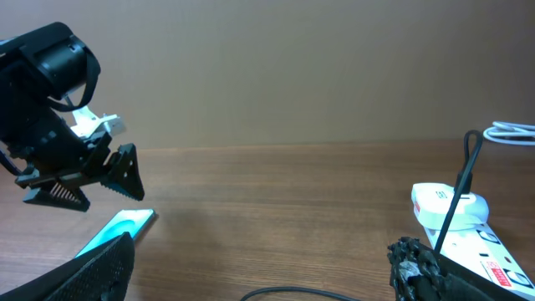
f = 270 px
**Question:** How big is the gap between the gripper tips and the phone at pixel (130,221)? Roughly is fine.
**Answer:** Close to 39 centimetres.

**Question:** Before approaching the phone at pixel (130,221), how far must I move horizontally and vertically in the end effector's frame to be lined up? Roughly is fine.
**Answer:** The gripper should go 21 centimetres left and 20 centimetres down.

